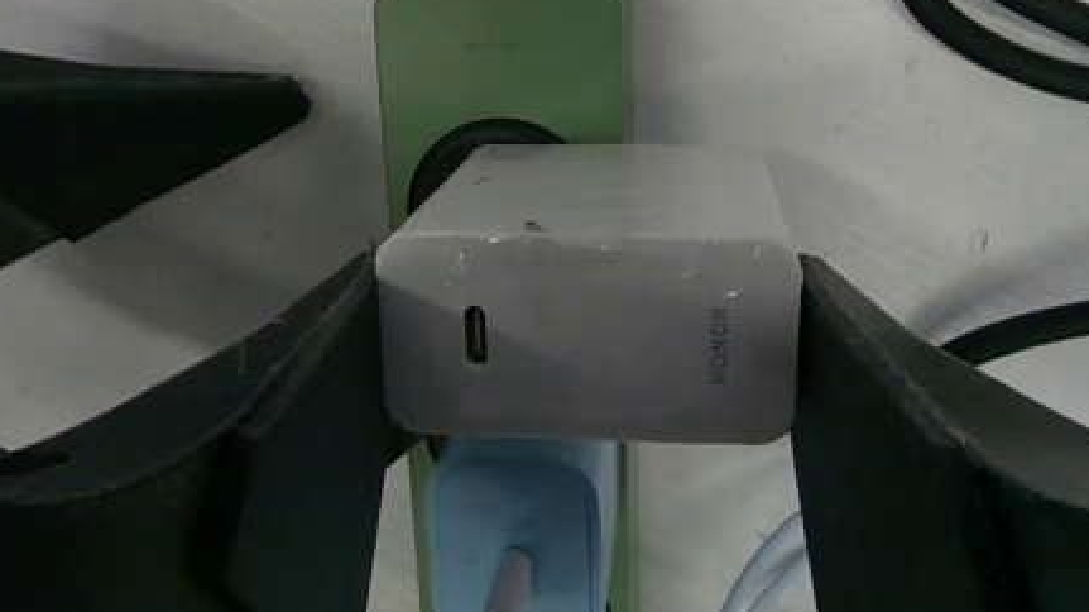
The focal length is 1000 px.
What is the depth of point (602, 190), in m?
0.148
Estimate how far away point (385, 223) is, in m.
0.221
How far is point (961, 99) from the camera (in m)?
0.202
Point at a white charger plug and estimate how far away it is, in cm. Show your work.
Position in the image: (577, 289)
Opposite edges: (380, 293), (799, 293)
Span in pixels = 799 - 380 = 419 px
Physical span ≈ 5.4 cm
Distance from the camera = focal length * physical span / span in pixels = 1000 * 5.4 / 419 = 12.9 cm
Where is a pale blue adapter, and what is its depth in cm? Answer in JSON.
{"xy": [539, 499], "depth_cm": 15.2}
